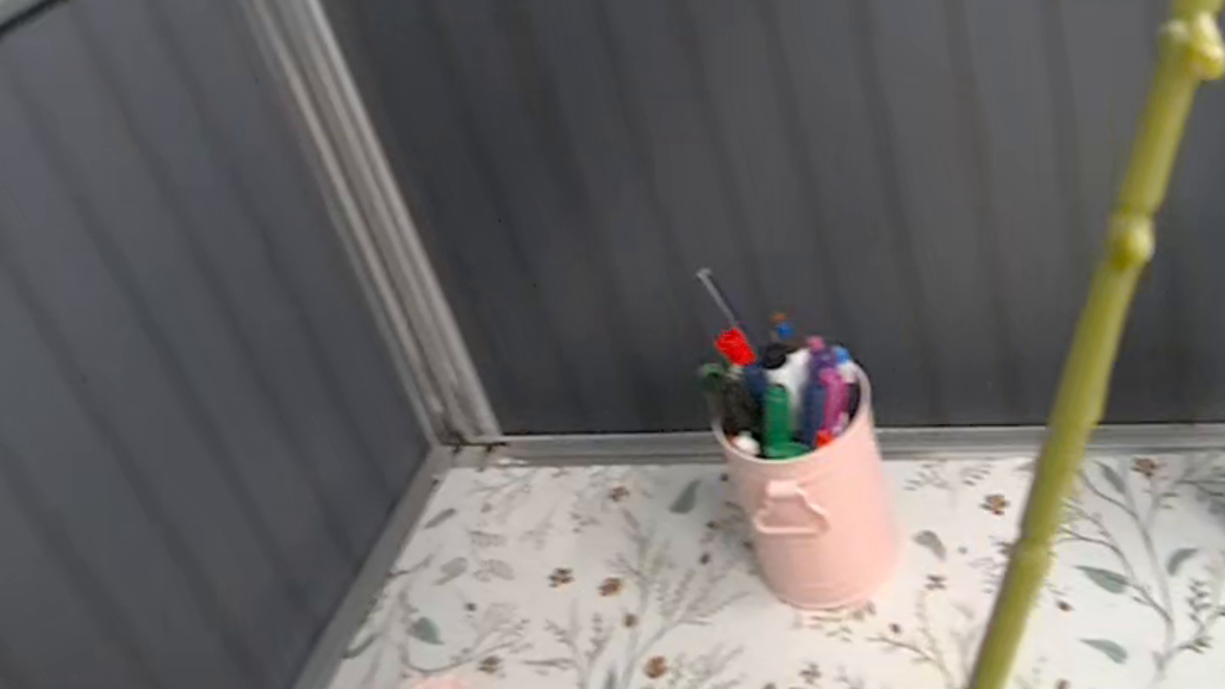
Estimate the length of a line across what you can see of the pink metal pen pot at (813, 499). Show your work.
True span ≈ 8.6 cm
Edge pixels: (744, 516), (886, 477)
Span in the image = sqrt((886 - 744)^2 + (516 - 477)^2) = 147 px
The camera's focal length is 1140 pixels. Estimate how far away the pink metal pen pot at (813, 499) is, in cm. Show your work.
Depth = focal length * true span / span in the image = 1140 * 8.6 / 147 = 66.7 cm
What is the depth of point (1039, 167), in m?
0.731
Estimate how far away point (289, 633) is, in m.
0.765
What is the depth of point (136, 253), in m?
0.671
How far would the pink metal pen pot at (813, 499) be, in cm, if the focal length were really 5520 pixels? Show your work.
Depth = focal length * true span / span in the image = 5520 * 8.6 / 147 = 322.9 cm
